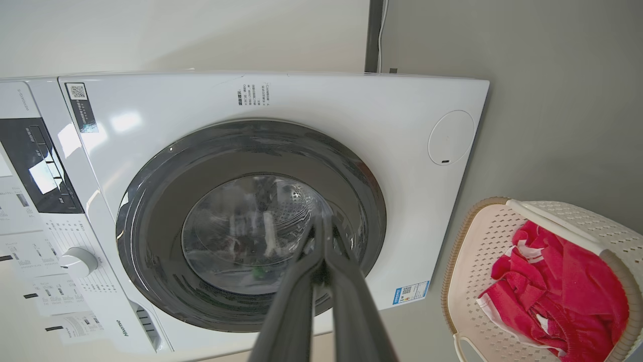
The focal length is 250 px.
Quick one: depth of the point at (331, 30) in meters? Reply in plain English.
It's roughly 0.831 m from the lens.
Is the point at (238, 224) in front of the point at (87, 166), as seen from the camera?
No
How far away from the viewer does the point at (572, 136) sit in meters? Reply in plain English.
That's 0.351 m.
depth of the point at (502, 158)
Give it in meters. Reply in plain English.
0.473 m, roughly.
The point at (291, 225) — depth in meters? Reply in plain English.
Close to 0.534 m.
